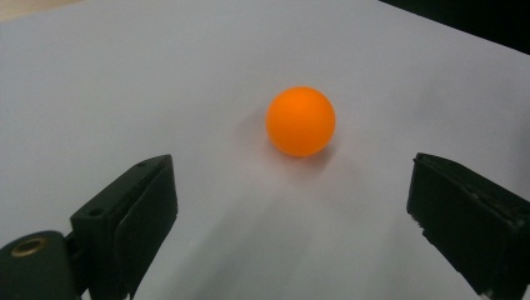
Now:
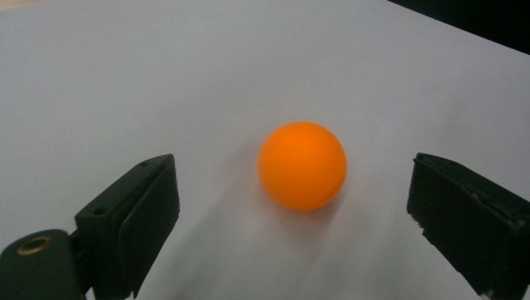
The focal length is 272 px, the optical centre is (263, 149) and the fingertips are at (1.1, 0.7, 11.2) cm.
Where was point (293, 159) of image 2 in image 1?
[294, 113]
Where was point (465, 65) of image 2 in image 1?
[445, 54]
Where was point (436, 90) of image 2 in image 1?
[417, 73]
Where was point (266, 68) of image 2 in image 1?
[269, 55]
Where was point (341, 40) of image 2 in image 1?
[335, 33]
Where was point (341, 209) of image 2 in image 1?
[334, 160]
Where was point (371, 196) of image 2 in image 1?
[358, 152]
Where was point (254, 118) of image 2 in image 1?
[260, 94]
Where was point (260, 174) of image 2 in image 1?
[268, 130]
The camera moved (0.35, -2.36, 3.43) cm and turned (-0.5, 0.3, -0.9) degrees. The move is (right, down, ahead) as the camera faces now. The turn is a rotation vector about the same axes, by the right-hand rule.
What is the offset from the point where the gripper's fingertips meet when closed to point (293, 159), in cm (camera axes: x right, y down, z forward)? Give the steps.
Same point in image 1: (294, 113)
Lens distortion: small
With the camera's turn undone = (294, 113) rotated by (0.5, -0.3, 0.9) degrees = (293, 111)
Shift in y = 111 - 159 = -48 px
Pixels from centre = 111 - 149 = -38 px
Depth = (focal length × move down - pixels from centre × move ahead) / shift = (272 × (-2.36) - (-38) × 3.43) / (-48) = (-641.92 - (-130.34)) / (-48) = -511.58 / (-48) = 10.7 cm
Right of the camera = (x - centre x) × depth / focal length = (293 - 263) × 10.7 / 272 = 1.2 cm
Down from the camera = (y - centre y) × depth / focal length = (159 - 149) × 10.7 / 272 = 0.4 cm
Offset = (right, down, depth) - fingertips = (1.2, 0.4, 10.7) - (1.1, 0.7, 11.2) = (0.1, -0.3, -0.5) cm
Between the fingers? yes
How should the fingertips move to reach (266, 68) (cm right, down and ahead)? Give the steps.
Same point in image 1: (269, 55)
Lens distortion: small
With the camera's turn undone = (269, 55) rotated by (0.5, -0.3, 0.9) degrees = (269, 52)
Shift in y = 52 - 68 = -16 px
Pixels from centre = 52 - 149 = -97 px
Depth = (focal length × move down - pixels from centre × move ahead) / shift = (272 × (-2.36) - (-97) × 3.43) / (-16) = (-641.92 - (-332.71)) / (-16) = -309.21 / (-16) = 19.3 cm
Right of the camera = (x - centre x) × depth / focal length = (266 - 263) × 19.3 / 272 = 0.2 cm
Down from the camera = (y - centre y) × depth / focal length = (68 - 149) × 19.3 / 272 = -5.7 cm
Offset = (right, down, depth) - fingertips = (0.2, -5.7, 19.3) - (1.1, 0.7, 11.2) = (-0.9, -6.4, 8.1) cm
Between the fingers? no
